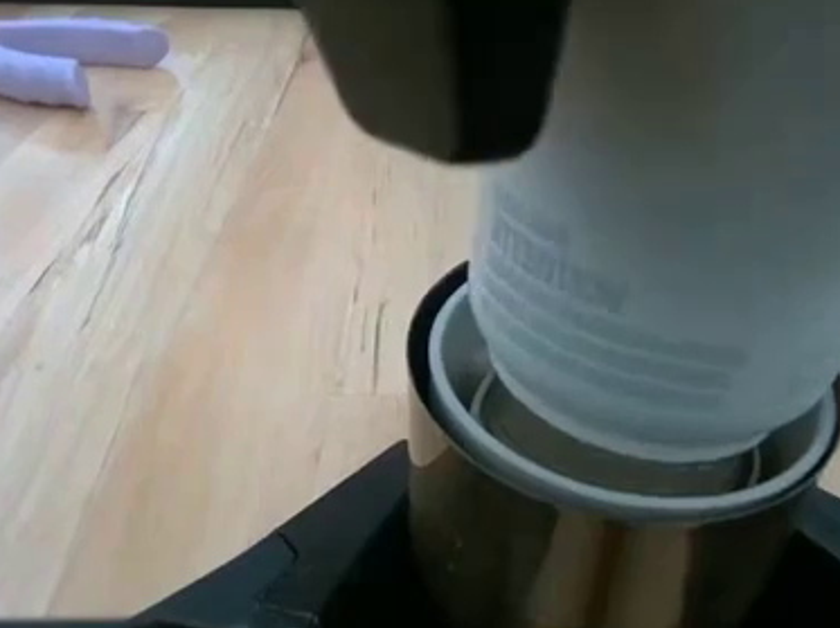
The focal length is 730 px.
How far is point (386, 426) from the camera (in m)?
0.172
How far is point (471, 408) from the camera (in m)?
0.073
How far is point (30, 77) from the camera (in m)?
0.295
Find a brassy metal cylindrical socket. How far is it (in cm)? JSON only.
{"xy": [597, 554], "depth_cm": 6.7}
